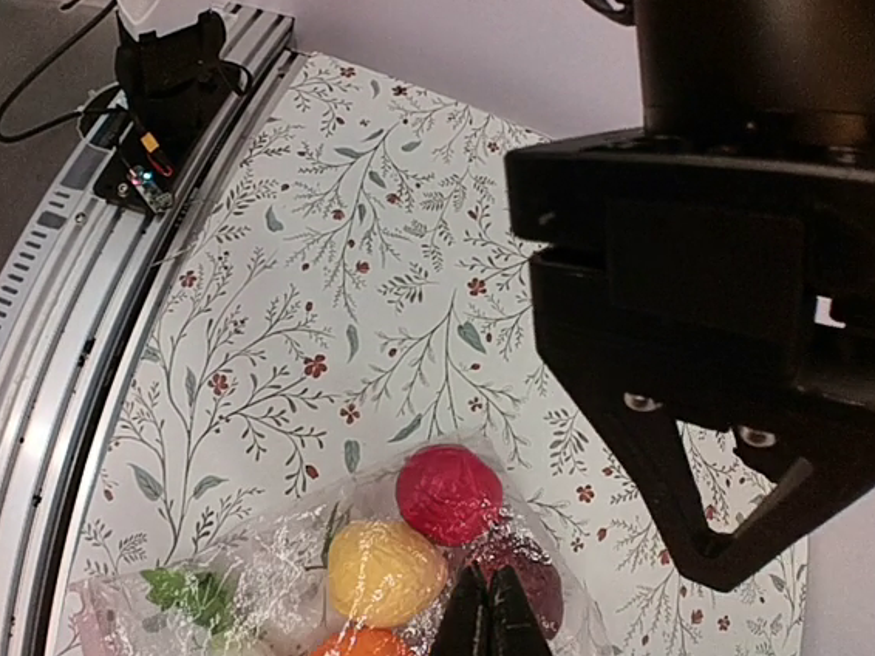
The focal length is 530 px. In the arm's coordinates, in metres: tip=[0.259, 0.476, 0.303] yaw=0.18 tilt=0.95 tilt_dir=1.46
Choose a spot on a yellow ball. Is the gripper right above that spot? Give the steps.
Yellow ball: at (387, 573)
Spot straight below the gripper: (345, 559)
Error right in the image: about 0.024 m
Error up in the image: about -0.007 m
Image right, in the arm's axes = (cos(yaw), sin(yaw)) = (cos(0.18), sin(0.18)) = (0.984, 0.179)
Image up, in the arm's axes = (-sin(yaw), cos(yaw)) = (-0.179, 0.984)
Move = error right * image right + error up * image up = 0.024 * (0.984, 0.179) + (-0.007) * (-0.179, 0.984) = (0.025, -0.003) m
Target = tip + move = (0.259, 0.476) + (0.025, -0.003) = (0.284, 0.473) m
Length of the move = sqrt(0.025^2 + (-0.003)^2) = 0.025 m
Lined up (within 0.02 m)? 0.025 >= 0.02, so no
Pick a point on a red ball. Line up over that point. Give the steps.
Red ball: at (449, 494)
Spot straight below the gripper: (345, 559)
Error right in the image: about 0.067 m
Error up in the image: about 0.045 m
Image right, in the arm's axes = (cos(yaw), sin(yaw)) = (cos(0.18), sin(0.18)) = (0.984, 0.179)
Image up, in the arm's axes = (-sin(yaw), cos(yaw)) = (-0.179, 0.984)
Move = error right * image right + error up * image up = 0.067 * (0.984, 0.179) + 0.045 * (-0.179, 0.984) = (0.058, 0.056) m
Target = tip + move = (0.259, 0.476) + (0.058, 0.056) = (0.317, 0.532) m
Length of the move = sqrt(0.058^2 + 0.056^2) = 0.081 m
Already lined up (within 0.02 m)? 0.081 >= 0.02, so no
